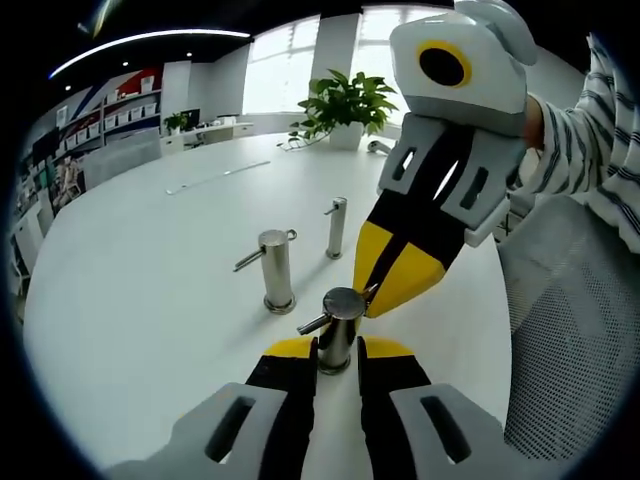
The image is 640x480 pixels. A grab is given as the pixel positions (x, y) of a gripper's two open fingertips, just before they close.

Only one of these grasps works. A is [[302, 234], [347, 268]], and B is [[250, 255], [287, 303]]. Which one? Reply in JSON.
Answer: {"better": "B", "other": "misses"}

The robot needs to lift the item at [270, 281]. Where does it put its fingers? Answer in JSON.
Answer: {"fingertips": [[218, 293], [315, 259]]}

